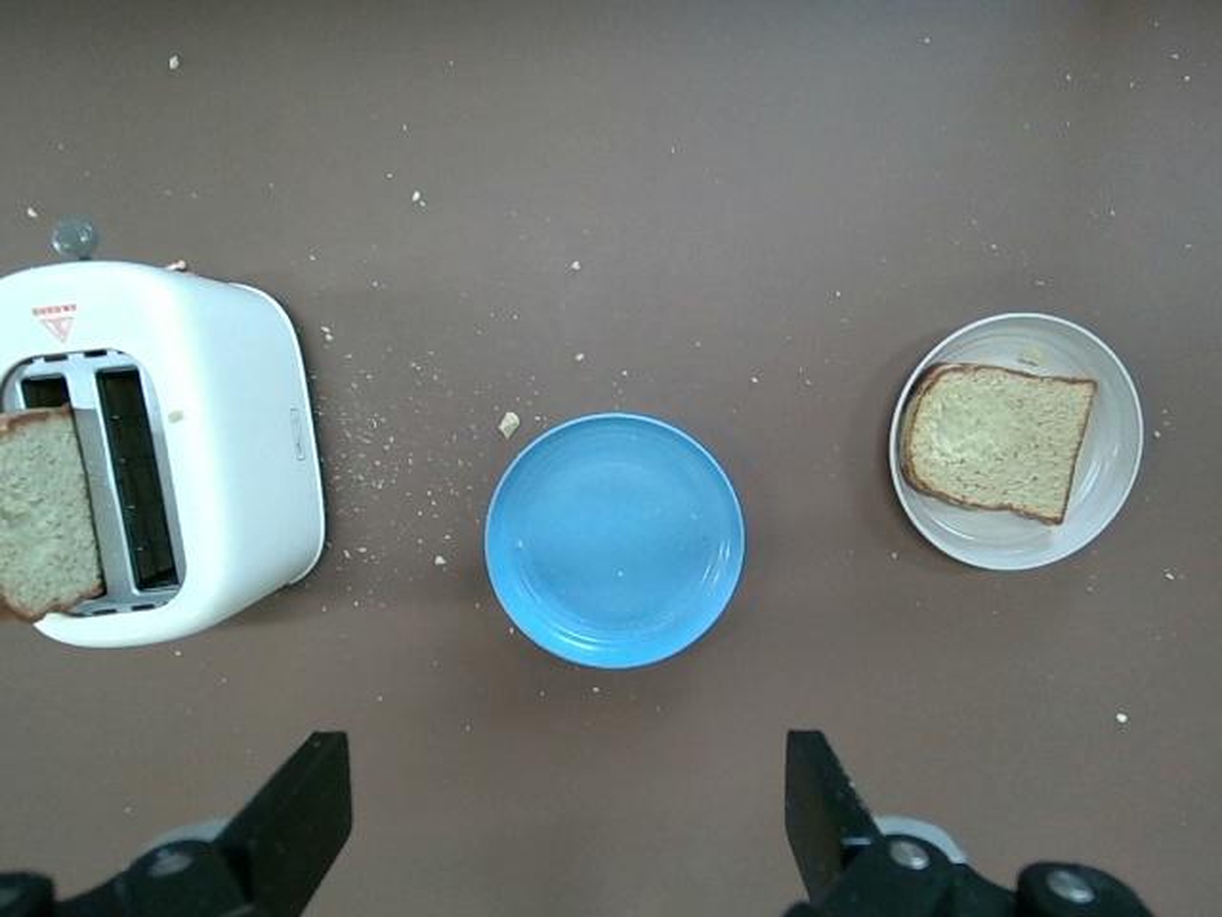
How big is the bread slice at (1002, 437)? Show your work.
Physical span ≈ 13.7 cm
Edge pixels: (903, 416), (1077, 453)
Span in pixels = √((1077 - 903)² + (453 - 416)²) = 178 px
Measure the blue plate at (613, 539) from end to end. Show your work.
Physical span ≈ 19.8 cm
Edge pixels: (499, 483), (728, 598)
Span in pixels = √((728 - 499)² + (598 - 483)²) = 256 px
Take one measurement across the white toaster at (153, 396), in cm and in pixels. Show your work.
Physical span ≈ 21.2 cm
Edge pixels: (132, 264), (192, 631)
Span in pixels = √((192 - 132)² + (631 - 264)²) = 372 px
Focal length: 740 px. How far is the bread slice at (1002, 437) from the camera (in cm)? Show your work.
Depth = focal length · physical span / span in pixels = 740 · 13.7 / 178 = 57.0 cm
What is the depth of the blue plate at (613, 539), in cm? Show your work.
Depth = focal length · physical span / span in pixels = 740 · 19.8 / 256 = 57.2 cm
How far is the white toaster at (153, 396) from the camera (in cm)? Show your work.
Depth = focal length · physical span / span in pixels = 740 · 21.2 / 372 = 42.2 cm
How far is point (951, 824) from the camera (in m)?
0.621
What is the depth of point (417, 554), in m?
0.589
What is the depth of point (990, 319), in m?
0.560
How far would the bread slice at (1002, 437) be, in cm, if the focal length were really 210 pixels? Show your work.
Depth = focal length · physical span / span in pixels = 210 · 13.7 / 178 = 16.2 cm
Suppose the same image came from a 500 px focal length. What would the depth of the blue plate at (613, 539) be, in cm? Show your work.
Depth = focal length · physical span / span in pixels = 500 · 19.8 / 256 = 38.7 cm
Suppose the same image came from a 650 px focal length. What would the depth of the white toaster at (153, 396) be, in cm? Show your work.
Depth = focal length · physical span / span in pixels = 650 · 21.2 / 372 = 37.0 cm
